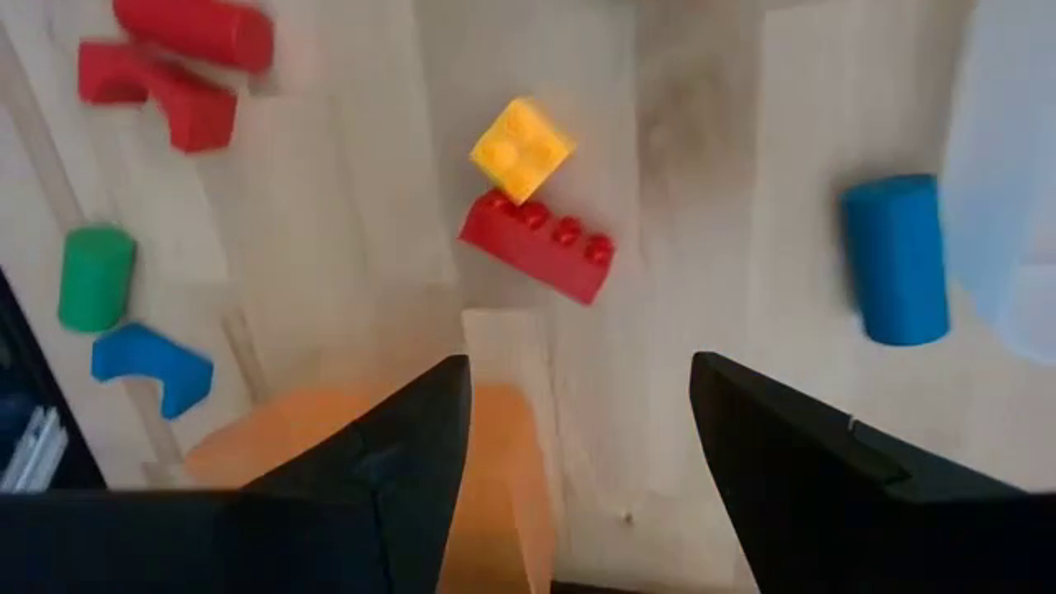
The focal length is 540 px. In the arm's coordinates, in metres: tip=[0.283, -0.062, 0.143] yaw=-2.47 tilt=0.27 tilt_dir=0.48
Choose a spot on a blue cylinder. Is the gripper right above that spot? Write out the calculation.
Blue cylinder: pixel (893, 230)
Spot straight below the gripper: (635, 243)
Error right in the image ≈ 0.094 m
Error up in the image ≈ 0.016 m
Image right, in the arm's axes = (cos(yaw), sin(yaw)) = (cos(-2.47), sin(-2.47)) = (-0.783, -0.622)
Image up, in the arm's axes = (-sin(yaw), cos(yaw)) = (0.622, -0.783)
Move = error right × image right + error up × image up = 0.094 × (-0.783, -0.622) + 0.016 × (0.622, -0.783) = (-0.064, -0.071) m
Target = tip + move = (0.283, -0.062) + (-0.064, -0.071) = (0.219, -0.133) m
Distance to move = √((-0.064)² + (-0.071)²) = 0.096 m
Lined up (within 0.02 m)? 0.096 ≥ 0.02, so no
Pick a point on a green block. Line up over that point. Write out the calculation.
Green block: pixel (101, 246)
Spot straight below the gripper: (635, 243)
Error right in the image ≈ -0.303 m
Error up in the image ≈ -0.016 m
Image right, in the arm's axes = (cos(yaw), sin(yaw)) = (cos(-2.47), sin(-2.47)) = (-0.783, -0.622)
Image up, in the arm's axes = (-sin(yaw), cos(yaw)) = (0.622, -0.783)
Move = error right × image right + error up × image up = -0.303 × (-0.783, -0.622) + (-0.016) × (0.622, -0.783) = (0.227, 0.201) m
Target = tip + move = (0.283, -0.062) + (0.227, 0.201) = (0.510, 0.139) m
Distance to move = √(0.227² + 0.201²) = 0.303 m
Lined up before the move (within 0.02 m)? 0.303 ≥ 0.02, so no
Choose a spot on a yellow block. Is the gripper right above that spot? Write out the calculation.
Yellow block: pixel (522, 149)
Spot straight below the gripper: (635, 243)
Error right in the image ≈ -0.047 m
Error up in the image ≈ 0.042 m
Image right, in the arm's axes = (cos(yaw), sin(yaw)) = (cos(-2.47), sin(-2.47)) = (-0.783, -0.622)
Image up, in the arm's axes = (-sin(yaw), cos(yaw)) = (0.622, -0.783)
Move = error right × image right + error up × image up = -0.047 × (-0.783, -0.622) + 0.042 × (0.622, -0.783) = (0.063, -0.004) m
Target = tip + move = (0.283, -0.062) + (0.063, -0.004) = (0.346, -0.066) m
Distance to move = √(0.063² + (-0.004)²) = 0.063 m
Lined up (within 0.02 m)? 0.063 ≥ 0.02, so no
